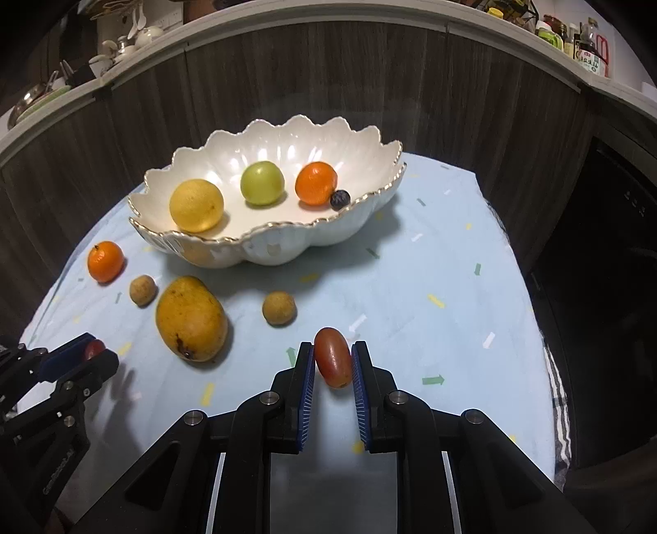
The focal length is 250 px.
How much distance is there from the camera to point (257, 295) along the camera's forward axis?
18.4cm

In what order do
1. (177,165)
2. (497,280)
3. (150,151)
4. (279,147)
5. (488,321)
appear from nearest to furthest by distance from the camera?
1. (488,321)
2. (497,280)
3. (177,165)
4. (279,147)
5. (150,151)

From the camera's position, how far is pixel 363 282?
0.190 meters

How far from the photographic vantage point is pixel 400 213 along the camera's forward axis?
0.827ft

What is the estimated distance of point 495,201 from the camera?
0.529 m

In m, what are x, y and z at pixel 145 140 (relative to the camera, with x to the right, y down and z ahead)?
(-0.575, -0.438, 0.526)

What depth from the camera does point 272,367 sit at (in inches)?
5.80

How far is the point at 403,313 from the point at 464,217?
152mm

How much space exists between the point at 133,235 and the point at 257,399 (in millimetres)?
297

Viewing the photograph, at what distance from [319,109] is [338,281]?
460 millimetres

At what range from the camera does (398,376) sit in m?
0.140

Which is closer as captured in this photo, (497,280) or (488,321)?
(488,321)

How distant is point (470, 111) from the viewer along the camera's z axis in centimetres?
38.4

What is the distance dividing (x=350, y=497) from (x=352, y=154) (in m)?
0.326

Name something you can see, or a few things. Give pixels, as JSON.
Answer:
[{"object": "dark appliance", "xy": [596, 267]}]

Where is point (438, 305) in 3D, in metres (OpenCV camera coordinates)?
(0.077, 0.017, 0.172)

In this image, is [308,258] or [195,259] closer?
[195,259]

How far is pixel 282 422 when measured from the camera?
6.8cm
